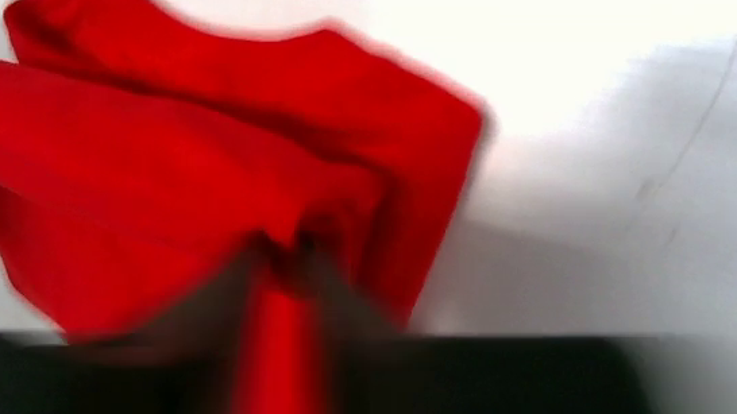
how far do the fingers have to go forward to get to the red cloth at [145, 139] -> That'd be 2.1 inches.
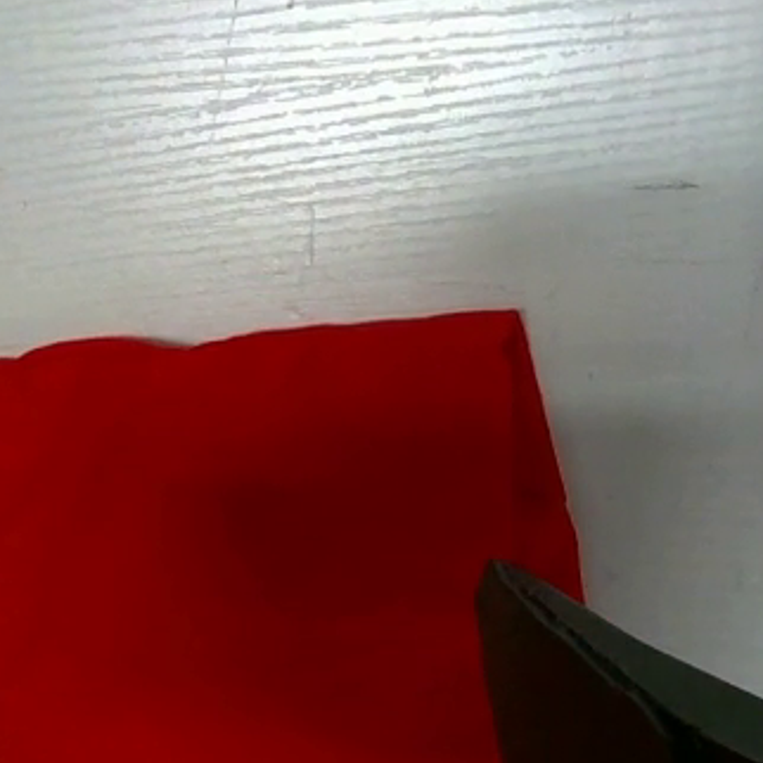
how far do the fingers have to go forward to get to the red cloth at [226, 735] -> That'd be 0.6 inches.
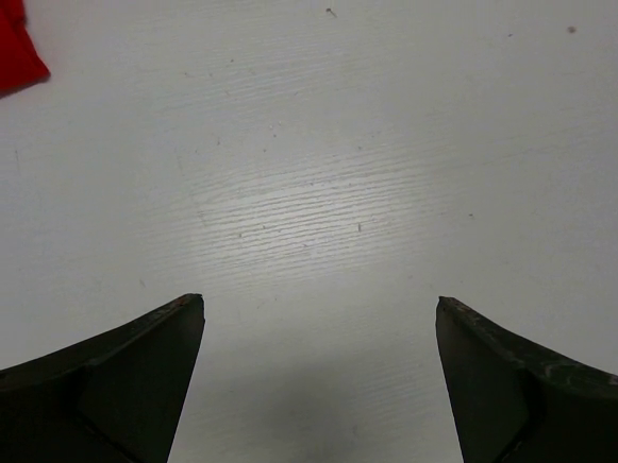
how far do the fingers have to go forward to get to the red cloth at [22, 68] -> That'd be 8.3 inches.
